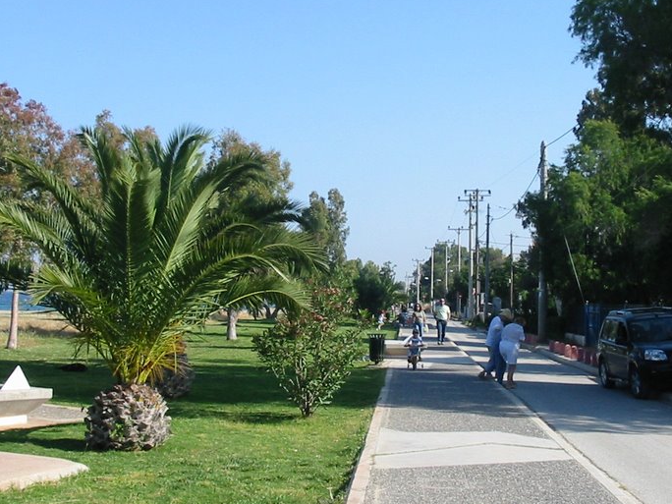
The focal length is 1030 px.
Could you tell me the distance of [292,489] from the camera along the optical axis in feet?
32.5

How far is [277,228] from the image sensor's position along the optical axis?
1542 cm

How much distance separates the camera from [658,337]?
21.4 metres

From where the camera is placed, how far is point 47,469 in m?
10.3

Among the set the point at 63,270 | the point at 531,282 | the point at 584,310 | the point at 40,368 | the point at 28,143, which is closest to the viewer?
the point at 63,270

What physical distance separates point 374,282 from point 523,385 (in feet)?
77.1

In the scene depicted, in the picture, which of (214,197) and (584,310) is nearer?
(214,197)

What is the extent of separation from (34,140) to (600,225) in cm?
2158

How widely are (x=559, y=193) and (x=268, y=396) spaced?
24291 millimetres

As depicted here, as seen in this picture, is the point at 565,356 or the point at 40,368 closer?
the point at 40,368

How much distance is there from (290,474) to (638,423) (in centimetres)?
758

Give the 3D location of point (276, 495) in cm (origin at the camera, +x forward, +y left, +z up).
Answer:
(954, 55, -224)

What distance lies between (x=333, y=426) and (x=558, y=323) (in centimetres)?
3293

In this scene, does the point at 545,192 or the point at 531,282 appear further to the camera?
the point at 531,282

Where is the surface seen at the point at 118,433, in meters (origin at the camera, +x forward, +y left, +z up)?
(12.14, 2.56, -2.14)

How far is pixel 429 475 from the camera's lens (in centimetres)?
1081

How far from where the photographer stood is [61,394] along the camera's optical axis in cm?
1939

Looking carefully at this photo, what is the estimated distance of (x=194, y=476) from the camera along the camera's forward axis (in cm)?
1052

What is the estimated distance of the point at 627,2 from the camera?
20.2 metres

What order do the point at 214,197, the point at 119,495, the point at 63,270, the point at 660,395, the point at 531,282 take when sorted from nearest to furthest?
the point at 119,495, the point at 63,270, the point at 214,197, the point at 660,395, the point at 531,282

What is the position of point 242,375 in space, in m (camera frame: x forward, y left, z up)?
(25.26, 2.30, -3.03)

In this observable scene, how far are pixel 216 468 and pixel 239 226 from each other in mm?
6600

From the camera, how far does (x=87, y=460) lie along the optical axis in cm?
1156
